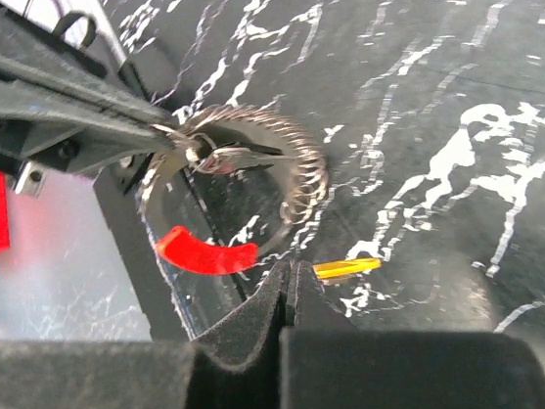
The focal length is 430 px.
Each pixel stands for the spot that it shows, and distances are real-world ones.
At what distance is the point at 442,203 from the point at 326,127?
97 millimetres

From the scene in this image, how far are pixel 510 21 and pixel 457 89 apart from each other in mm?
42

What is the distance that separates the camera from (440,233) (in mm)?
230

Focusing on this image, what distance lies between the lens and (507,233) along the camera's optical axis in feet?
0.678

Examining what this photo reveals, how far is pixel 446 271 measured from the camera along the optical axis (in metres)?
0.226

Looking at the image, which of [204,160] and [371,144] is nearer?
[204,160]

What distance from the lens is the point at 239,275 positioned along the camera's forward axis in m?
0.343

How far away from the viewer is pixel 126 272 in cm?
44.1

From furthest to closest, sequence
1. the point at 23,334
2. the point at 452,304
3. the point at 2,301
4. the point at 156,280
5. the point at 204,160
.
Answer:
the point at 2,301 > the point at 23,334 > the point at 156,280 > the point at 452,304 > the point at 204,160

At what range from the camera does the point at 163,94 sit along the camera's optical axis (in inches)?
16.53

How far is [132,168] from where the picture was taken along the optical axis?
0.444m

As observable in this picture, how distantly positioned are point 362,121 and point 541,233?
0.408 ft

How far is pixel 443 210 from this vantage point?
230 millimetres

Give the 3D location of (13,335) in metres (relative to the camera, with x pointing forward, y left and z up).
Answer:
(0.635, 0.370, -0.188)

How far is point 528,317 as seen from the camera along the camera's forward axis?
196mm

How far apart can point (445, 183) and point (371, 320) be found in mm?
94

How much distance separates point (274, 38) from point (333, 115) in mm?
87

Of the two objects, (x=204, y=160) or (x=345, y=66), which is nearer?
(x=204, y=160)

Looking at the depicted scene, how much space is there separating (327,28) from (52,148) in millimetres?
189

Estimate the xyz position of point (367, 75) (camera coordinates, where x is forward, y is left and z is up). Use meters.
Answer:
(0.270, -0.061, 0.082)

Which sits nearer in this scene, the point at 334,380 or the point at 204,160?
the point at 334,380

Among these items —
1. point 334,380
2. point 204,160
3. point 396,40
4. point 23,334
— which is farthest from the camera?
point 23,334

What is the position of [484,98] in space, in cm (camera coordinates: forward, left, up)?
(22.0, -11.4, 5.7)
